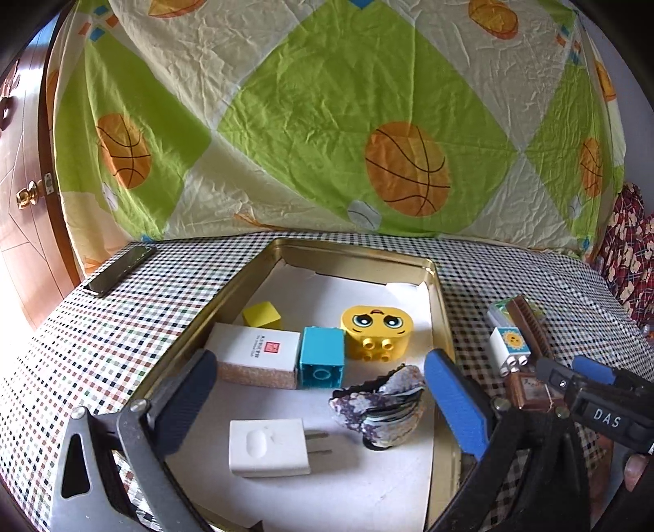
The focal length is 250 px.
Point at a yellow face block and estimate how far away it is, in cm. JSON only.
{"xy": [378, 333], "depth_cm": 19.2}
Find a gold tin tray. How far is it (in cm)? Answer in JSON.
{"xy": [357, 263], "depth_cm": 29.6}
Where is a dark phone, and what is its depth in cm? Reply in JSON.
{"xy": [126, 261], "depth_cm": 35.4}
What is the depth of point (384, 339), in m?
0.19
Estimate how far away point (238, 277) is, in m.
0.24
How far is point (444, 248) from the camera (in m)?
0.41
